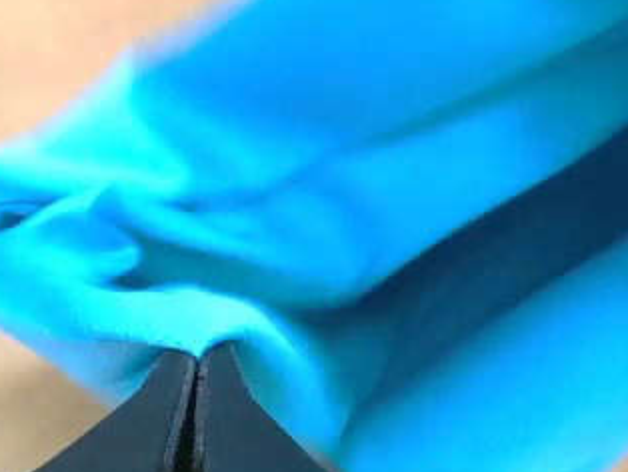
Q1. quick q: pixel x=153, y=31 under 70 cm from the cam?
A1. Yes.

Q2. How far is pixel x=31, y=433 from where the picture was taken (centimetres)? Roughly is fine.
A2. The camera is separated from pixel x=31, y=433 by 34 cm.

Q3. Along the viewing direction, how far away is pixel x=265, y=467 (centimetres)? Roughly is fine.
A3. The distance from the camera to pixel x=265, y=467 is 8 cm.

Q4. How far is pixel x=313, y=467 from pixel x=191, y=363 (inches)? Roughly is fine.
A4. Measured point to point, pixel x=313, y=467 and pixel x=191, y=363 are 2 in apart.

